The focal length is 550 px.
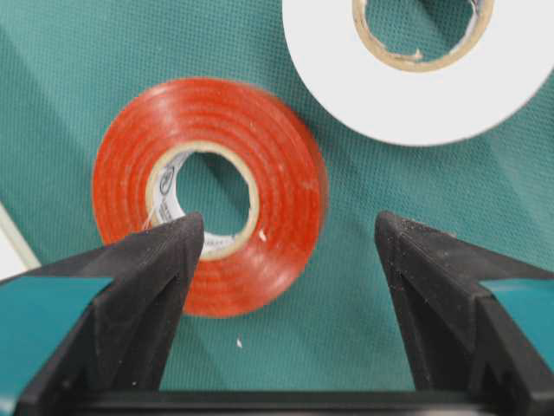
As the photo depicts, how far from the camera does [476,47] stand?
149 mm

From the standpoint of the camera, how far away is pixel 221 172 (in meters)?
0.191

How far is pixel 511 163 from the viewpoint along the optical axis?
0.172 metres

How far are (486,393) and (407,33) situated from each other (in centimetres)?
11.7

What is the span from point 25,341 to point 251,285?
0.091 metres

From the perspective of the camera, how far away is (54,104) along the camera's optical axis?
0.650 ft

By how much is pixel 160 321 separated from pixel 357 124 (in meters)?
0.076

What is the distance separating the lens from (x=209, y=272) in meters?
0.176

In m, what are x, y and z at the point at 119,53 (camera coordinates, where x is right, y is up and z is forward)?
(-0.054, 0.051, 0.190)

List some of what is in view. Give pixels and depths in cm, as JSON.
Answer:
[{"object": "red tape", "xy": [277, 173], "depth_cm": 16.7}]

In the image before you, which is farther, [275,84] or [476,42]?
[275,84]

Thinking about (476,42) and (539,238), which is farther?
(539,238)

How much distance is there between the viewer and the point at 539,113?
0.168 metres

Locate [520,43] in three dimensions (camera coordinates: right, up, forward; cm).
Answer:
(6.4, 4.1, 14.7)

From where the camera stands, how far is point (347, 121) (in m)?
0.159

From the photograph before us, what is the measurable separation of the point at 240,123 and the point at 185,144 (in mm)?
19

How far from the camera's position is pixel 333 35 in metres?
0.156
